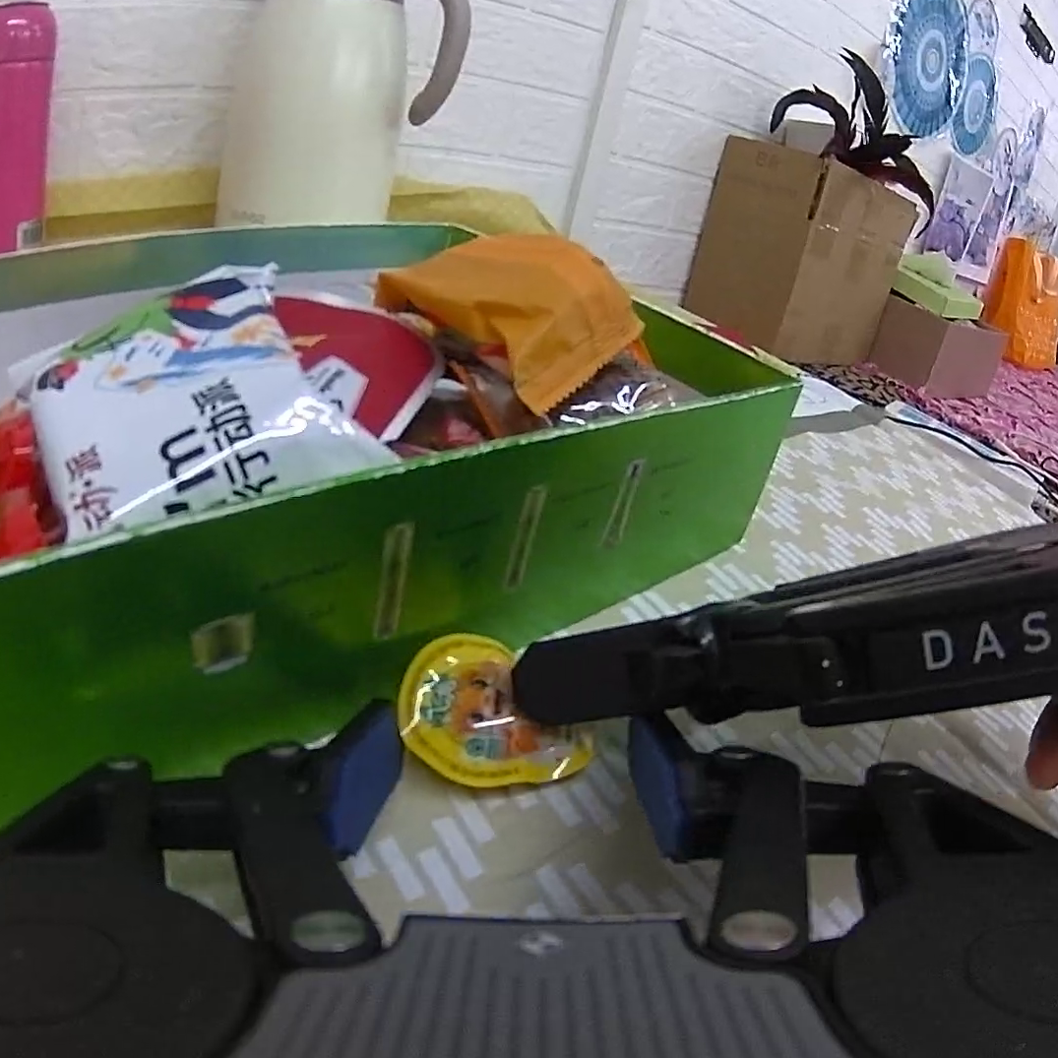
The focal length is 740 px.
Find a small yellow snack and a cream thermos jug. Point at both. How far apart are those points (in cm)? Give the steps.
Small yellow snack: at (462, 721), depth ~ 15.5 cm
Cream thermos jug: at (319, 82), depth ~ 40.0 cm
Offset across the image ~ 36.7 cm
Depth offset = 40.0 - 15.5 = 24.5 cm
Total distance = sqrt(offset across the image**2 + depth offset**2) = sqrt(36.7**2 + 24.5**2) = 44.1 cm
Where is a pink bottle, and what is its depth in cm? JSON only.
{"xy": [8, 60], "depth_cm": 28.0}
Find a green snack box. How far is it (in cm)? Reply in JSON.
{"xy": [188, 642], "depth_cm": 11.8}
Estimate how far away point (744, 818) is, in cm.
8.4
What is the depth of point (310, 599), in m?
0.134
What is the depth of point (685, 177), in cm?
78.2
